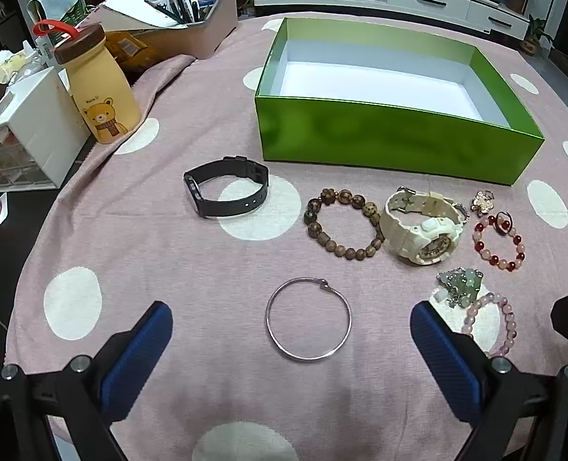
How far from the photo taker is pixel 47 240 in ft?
0.704

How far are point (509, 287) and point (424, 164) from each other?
14.0 centimetres

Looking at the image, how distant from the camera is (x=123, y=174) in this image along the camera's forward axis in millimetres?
274

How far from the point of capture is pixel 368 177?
259mm

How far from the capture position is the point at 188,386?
0.175 m

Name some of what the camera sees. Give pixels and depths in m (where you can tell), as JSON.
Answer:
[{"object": "yellow bear bottle", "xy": [102, 94], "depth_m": 0.253}, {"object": "empty green box", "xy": [390, 137], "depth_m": 0.226}, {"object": "cream watch", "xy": [424, 227], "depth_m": 0.187}, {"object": "brown bead bracelet", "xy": [343, 223]}, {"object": "silver bangle", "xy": [308, 319]}, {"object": "black watch", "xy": [226, 190], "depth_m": 0.257}]

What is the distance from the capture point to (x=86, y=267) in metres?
0.221

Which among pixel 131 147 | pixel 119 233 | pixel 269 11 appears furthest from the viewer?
pixel 269 11

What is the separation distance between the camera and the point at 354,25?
1.000 feet

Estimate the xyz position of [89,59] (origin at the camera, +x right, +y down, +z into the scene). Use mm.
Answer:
(-207, -177, 217)

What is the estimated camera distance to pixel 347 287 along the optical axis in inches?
8.19

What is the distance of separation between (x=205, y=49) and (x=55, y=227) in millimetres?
342

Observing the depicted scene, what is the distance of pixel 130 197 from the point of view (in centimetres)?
25.8

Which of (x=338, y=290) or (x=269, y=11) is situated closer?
(x=338, y=290)

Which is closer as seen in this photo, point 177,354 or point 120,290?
point 177,354

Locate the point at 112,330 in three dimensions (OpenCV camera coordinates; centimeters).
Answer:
(-13.6, 8.0, 19.4)

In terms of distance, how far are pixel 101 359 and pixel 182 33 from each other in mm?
445

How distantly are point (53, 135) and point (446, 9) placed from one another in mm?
2174
